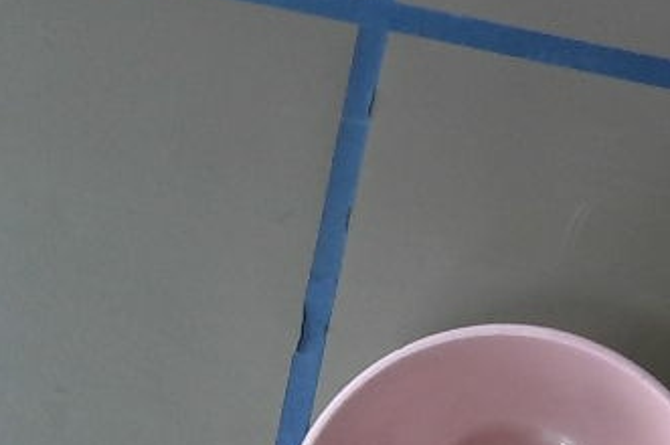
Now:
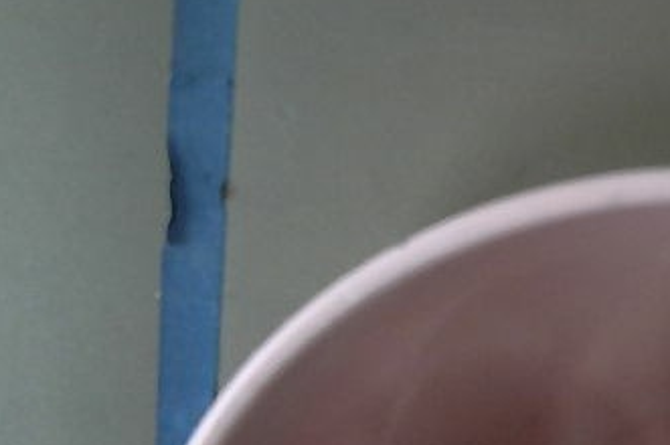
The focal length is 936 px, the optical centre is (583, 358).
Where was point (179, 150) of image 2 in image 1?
[308, 309]
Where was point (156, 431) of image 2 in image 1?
[275, 444]
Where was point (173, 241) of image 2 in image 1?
[298, 351]
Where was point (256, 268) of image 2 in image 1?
[336, 365]
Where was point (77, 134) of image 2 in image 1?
[261, 299]
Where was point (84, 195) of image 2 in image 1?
[259, 327]
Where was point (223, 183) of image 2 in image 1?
[326, 325]
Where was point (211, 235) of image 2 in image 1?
[317, 349]
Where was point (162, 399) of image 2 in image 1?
[281, 428]
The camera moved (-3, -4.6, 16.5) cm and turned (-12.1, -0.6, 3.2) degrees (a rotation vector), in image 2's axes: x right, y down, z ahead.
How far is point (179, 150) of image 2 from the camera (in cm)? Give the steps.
Match in image 1: (308, 309)
Lens distortion: small
Without the rotation = (308, 309) rotated by (12.1, 0.6, -3.2) degrees = (302, 122)
Shift in x = 302 - 179 = 123 px
Pixels from centre = 302 - 583 = -281 px
Depth = (focal length * move right - pixels from centre * move ahead) / shift = (936 * (-3) - (-281) * 16.5) / 123 = (-2808 - (-4636.5)) / 123 = 1828.5 / 123 = 14.9 cm
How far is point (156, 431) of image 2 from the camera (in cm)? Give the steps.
Match in image 1: (275, 444)
Lens distortion: small
Without the rotation = (275, 444) rotated by (12.1, 0.6, -3.2) degrees = (285, 263)
Shift in y = 263 - 431 = -168 px
Pixels from centre = 263 - 358 = -95 px
Depth = (focal length * move down - pixels from centre * move ahead) / shift = (936 * (-4.6) - (-95) * 16.5) / (-168) = (-4305.6 - (-1567.5)) / (-168) = -2738.1 / (-168) = 16.3 cm
